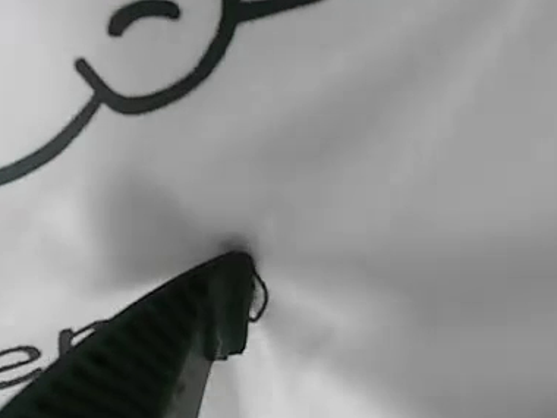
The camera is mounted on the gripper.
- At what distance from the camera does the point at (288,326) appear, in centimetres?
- The depth is 15.9 cm.
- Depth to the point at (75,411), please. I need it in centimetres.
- About 10.3 cm from the camera.
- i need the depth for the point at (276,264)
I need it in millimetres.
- Somewhere near 155 mm.
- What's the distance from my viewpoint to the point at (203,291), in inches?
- Approximately 5.3 in.
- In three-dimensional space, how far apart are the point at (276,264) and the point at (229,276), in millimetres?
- It comes to 18 mm.
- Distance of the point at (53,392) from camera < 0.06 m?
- No
